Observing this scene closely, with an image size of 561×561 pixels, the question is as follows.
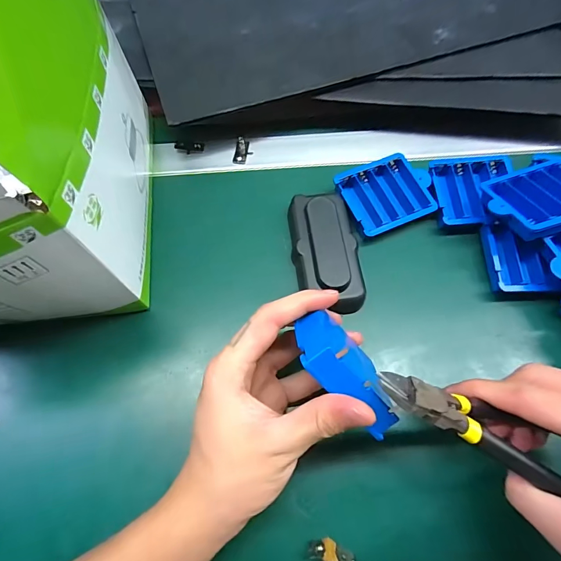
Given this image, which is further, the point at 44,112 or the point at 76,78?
the point at 76,78

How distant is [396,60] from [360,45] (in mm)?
37

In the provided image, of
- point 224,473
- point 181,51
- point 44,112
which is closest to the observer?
point 44,112

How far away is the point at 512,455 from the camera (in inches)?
7.21

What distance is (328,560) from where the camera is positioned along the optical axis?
21.8cm

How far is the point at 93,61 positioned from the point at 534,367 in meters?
0.31

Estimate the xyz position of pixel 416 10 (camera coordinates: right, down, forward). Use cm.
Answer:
(13.5, -27.0, 37.5)

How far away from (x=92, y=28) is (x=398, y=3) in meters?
0.31

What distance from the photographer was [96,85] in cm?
21.9

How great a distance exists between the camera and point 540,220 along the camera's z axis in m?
0.28

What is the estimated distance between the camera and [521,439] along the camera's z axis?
22.5 cm

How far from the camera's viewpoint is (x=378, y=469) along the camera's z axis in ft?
0.81

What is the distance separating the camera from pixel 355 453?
0.25m

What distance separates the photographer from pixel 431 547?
227 mm

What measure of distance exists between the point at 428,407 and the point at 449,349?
0.386 ft

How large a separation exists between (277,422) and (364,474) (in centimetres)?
9.8

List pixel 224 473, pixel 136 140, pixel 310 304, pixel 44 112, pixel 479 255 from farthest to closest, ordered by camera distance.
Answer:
pixel 479 255, pixel 136 140, pixel 310 304, pixel 224 473, pixel 44 112

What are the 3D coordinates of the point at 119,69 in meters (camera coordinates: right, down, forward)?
(-0.115, -0.150, 0.262)

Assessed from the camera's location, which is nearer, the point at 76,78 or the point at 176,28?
the point at 76,78

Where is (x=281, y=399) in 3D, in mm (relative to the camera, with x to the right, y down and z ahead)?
(1, 80, 248)

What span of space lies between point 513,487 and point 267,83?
1.129ft

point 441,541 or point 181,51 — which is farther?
point 181,51

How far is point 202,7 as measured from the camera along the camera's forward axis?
374 mm
